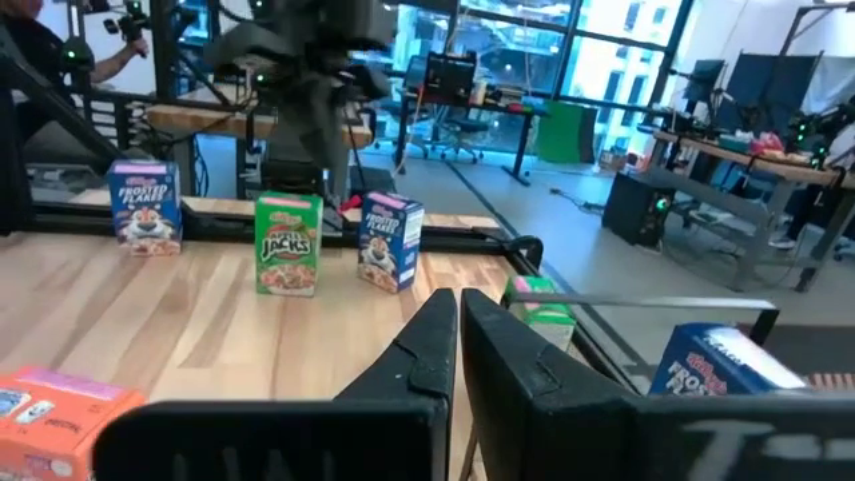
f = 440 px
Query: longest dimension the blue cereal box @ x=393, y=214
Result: 13.0 cm
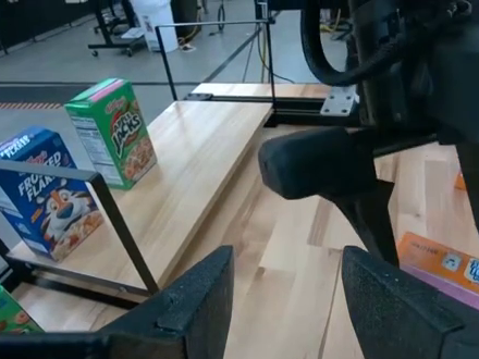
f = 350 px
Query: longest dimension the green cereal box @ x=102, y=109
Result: 12.5 cm
